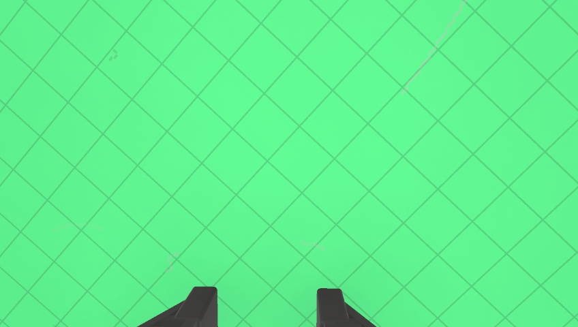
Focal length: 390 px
Nearest to the fingers out of point (x=302, y=9) and point (x=322, y=287)?
=> The closer one is point (x=322, y=287).
displacement to point (x=144, y=191), fingertip origin, gripper axes
Report lengths in centimetres.
=> 4.2 cm left, 3.8 cm up and 0.8 cm forward from the fingertips.
